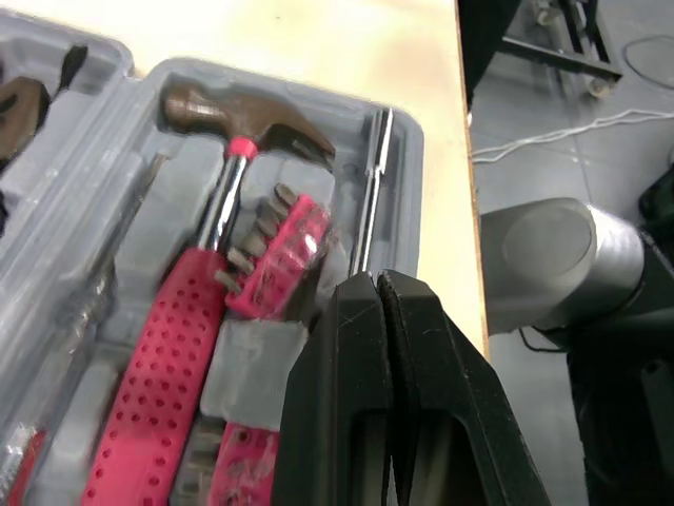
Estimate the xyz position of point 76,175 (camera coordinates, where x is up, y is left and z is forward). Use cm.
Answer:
(2.6, 9.1, 14.4)

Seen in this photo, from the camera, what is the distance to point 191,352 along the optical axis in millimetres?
122

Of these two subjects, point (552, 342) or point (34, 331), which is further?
point (552, 342)

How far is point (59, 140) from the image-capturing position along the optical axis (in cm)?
15.2

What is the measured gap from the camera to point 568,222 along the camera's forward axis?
0.858 ft

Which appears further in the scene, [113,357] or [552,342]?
[552,342]

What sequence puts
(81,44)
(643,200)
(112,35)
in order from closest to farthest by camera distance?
(81,44), (112,35), (643,200)

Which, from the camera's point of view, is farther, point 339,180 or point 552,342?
point 552,342

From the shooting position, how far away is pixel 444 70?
0.245 meters

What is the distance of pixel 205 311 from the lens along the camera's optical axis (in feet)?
0.425

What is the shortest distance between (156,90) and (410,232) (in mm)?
118

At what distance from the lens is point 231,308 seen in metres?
0.133

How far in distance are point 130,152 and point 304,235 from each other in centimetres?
7.3

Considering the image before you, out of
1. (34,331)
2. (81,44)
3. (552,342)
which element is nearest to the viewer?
(34,331)

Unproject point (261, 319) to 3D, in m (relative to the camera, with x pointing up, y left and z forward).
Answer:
(-0.022, 0.025, 0.132)

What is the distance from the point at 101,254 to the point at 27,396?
0.149ft

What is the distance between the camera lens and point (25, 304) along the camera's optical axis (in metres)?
0.121

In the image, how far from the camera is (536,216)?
0.919ft

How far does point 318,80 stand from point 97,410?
17.3 centimetres

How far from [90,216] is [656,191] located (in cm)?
123.5

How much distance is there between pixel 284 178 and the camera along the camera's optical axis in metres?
0.163

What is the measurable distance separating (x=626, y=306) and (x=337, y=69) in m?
0.225

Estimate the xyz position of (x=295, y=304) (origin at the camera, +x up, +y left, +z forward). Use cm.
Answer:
(-1.7, 1.4, 13.8)
